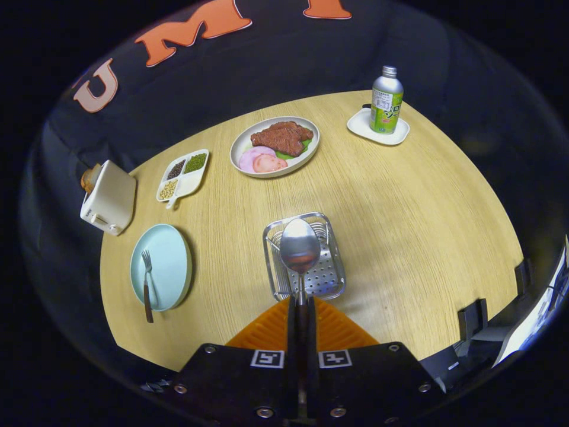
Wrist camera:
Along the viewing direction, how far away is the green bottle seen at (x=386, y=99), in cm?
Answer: 27.8
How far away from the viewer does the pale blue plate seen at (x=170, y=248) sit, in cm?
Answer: 35.5
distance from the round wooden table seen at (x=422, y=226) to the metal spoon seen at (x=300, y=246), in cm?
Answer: 24.2
